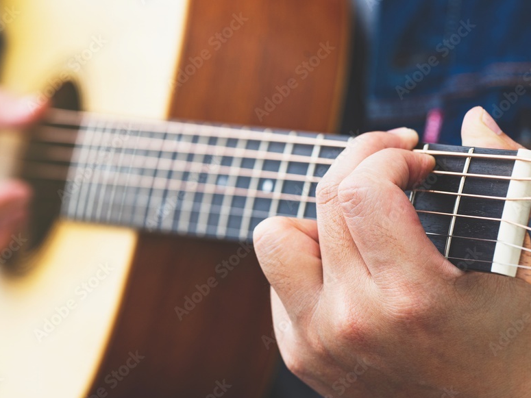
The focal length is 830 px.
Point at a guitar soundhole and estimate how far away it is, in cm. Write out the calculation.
Location: (46, 172)
Edge pixels: (25, 272), (67, 81)
Size in the image = √((67 − 25)² + (272 − 81)²) = 196 px
Real size ≈ 10.0 cm
Depth = focal length × real size ÷ size in the image = 830 × 10.0 ÷ 196 = 42.3 cm
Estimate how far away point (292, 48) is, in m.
0.388
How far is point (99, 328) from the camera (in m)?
0.371
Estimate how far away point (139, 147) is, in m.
0.383
